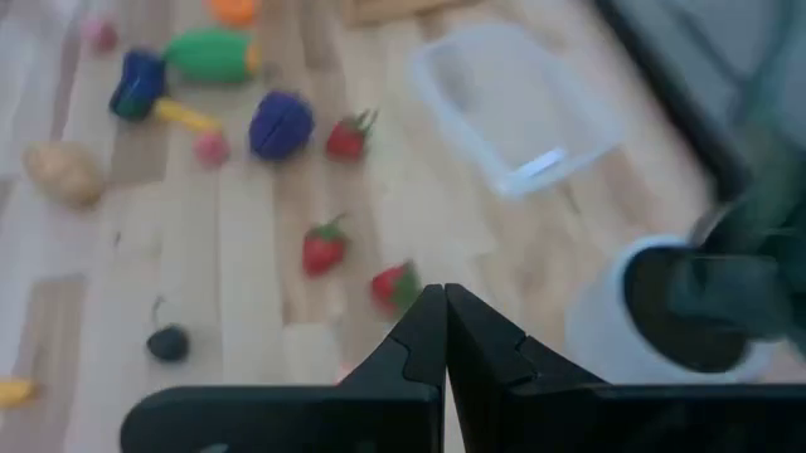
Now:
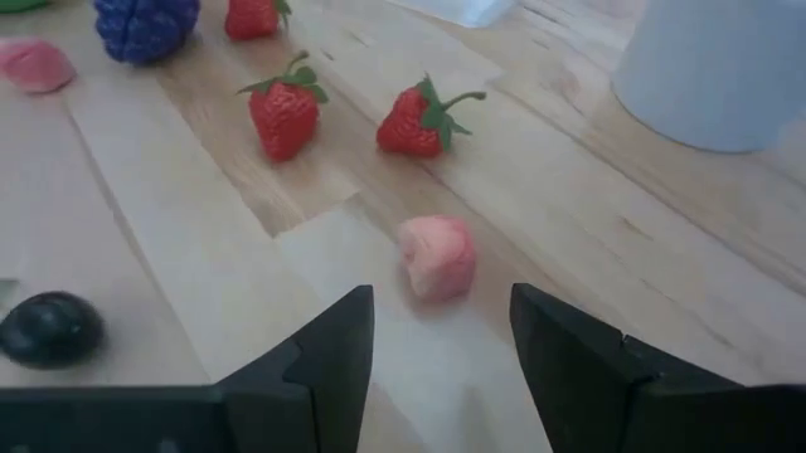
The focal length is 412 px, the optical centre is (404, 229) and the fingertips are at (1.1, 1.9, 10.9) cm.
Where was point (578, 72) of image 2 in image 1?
[550, 277]
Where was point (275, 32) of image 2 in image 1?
[356, 157]
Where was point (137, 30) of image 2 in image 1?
[276, 136]
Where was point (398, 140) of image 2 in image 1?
[377, 295]
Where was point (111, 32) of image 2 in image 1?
[259, 132]
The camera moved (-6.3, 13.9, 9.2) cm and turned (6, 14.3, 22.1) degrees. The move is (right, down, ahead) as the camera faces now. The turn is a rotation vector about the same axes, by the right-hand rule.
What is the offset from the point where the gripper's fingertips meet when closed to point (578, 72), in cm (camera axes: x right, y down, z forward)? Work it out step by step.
Same point in image 1: (550, 277)
Lens distortion: small
Corrected for the turn = (550, 277) rotated by (-6, -14.3, -22.1) degrees = (460, 279)
Disparity in y = 279 - 72 = 207 px
Pixels from centre = 279 - 229 = 50 px
Depth = (focal length × move down - pixels from centre × move ahead) / disparity = (412 × 13.9 - 50 × 9.2) / 207 = (5726.8 - 460) / 207 = 5266.8 / 207 = 25.4 cm
Right of the camera ≈ 10.9 cm
Down from the camera ≈ -9.8 cm
Offset = (right, down, depth) - fingertips = (10.9, -9.8, 25.4) - (1.1, 1.9, 10.9) = (9.8, -11.7, 14.5) cm
If I closed now, would that point be between the fingertips? no
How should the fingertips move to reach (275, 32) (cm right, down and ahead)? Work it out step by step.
Same point in image 1: (356, 157)
Lens distortion: small
Corrected for the turn = (356, 157) rotated by (-6, -14.3, -22.1) degrees = (233, 242)
Disparity in y = 242 - 32 = 210 px
Pixels from centre = 242 - 229 = 13 px
Depth = (focal length × move down - pixels from centre × move ahead) / disparity = (412 × 13.9 - 13 × 9.2) / 210 = (5726.8 - 119.6) / 210 = 5607.2 / 210 = 26.7 cm
Right of the camera = (x - centre x) × depth / focal length = (275 - 404) × 26.7 / 412 = -8.4 cm
Down from the camera = (y - centre y) × depth / focal length = (32 - 229) × 26.7 / 412 = -12.8 cm
Offset = (right, down, depth) - fingertips = (-8.4, -12.8, 26.7) - (1.1, 1.9, 10.9) = (-9.5, -14.7, 15.8) cm
If I closed now, would that point be between the fingertips? no
